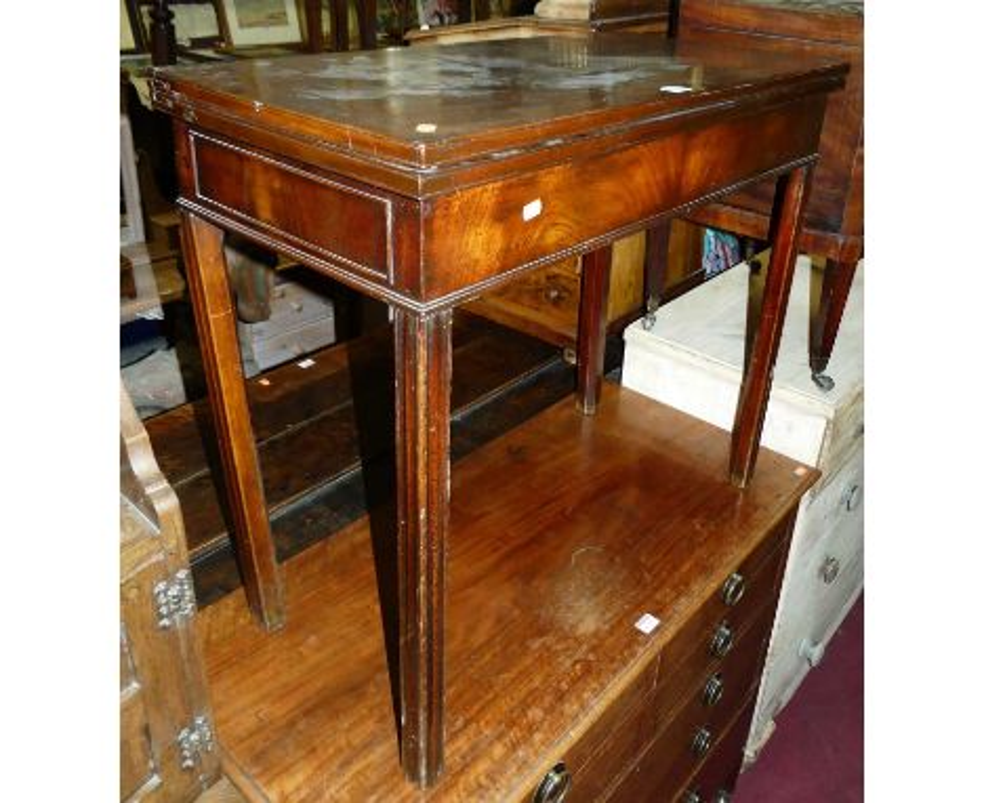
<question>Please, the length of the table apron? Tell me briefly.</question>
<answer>The object referred to as the table apron is roughly 82 centimetres long.</answer>
